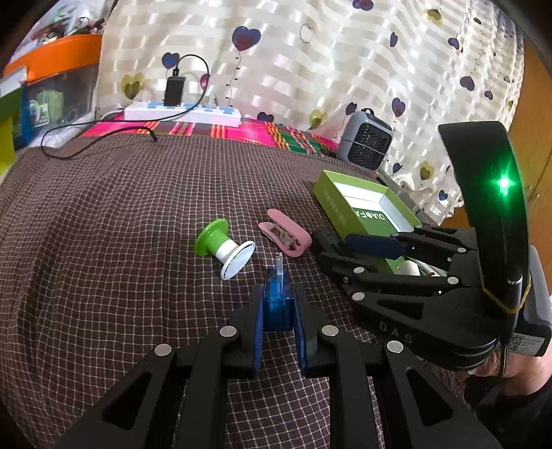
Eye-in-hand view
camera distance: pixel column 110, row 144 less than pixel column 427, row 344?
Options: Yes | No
No
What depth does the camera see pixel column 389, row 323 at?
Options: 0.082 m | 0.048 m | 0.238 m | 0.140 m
0.082 m
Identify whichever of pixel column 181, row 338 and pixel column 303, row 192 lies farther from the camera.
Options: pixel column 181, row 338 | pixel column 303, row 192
pixel column 303, row 192
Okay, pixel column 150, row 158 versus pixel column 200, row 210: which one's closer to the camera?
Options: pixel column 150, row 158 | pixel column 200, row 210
pixel column 200, row 210
